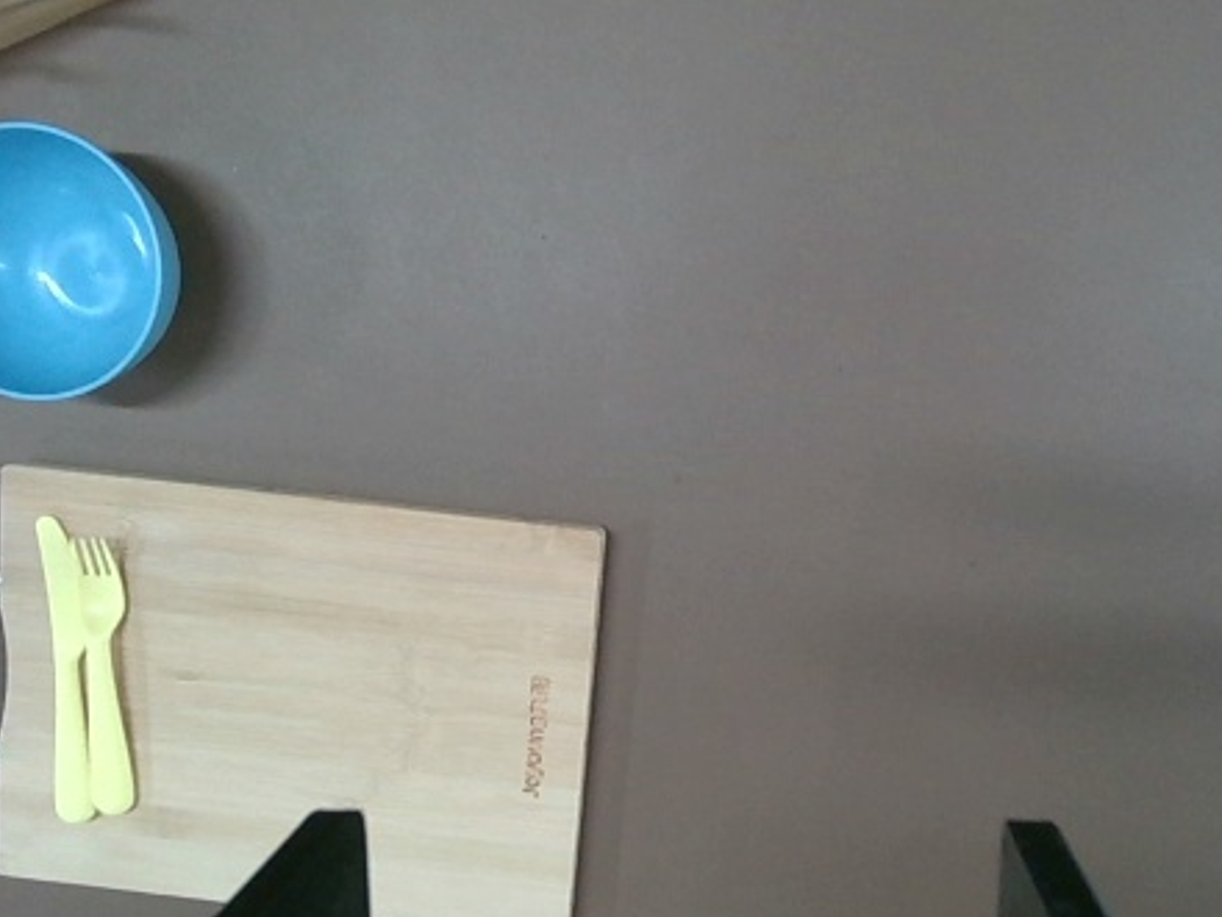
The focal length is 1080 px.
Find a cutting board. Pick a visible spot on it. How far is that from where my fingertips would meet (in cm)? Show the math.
Where the fingertips would meet: pixel (685, 880), depth ~ 16.4 cm
Cutting board: pixel (329, 654), depth ~ 58.8 cm
Ahead = object depth - fingertip depth = 58.8 - 16.4 = 42.4 cm
Right of the fingertips ~ -22.2 cm
Down from the fingertips ~ 3.7 cm
Distance = sqrt(ahead**2 + right**2 + down**2) = sqrt(42.4**2 + (-22.2)**2 + 3.7**2) = 48.0 cm
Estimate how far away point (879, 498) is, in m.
0.59
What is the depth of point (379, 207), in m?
0.57
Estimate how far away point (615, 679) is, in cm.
60.0
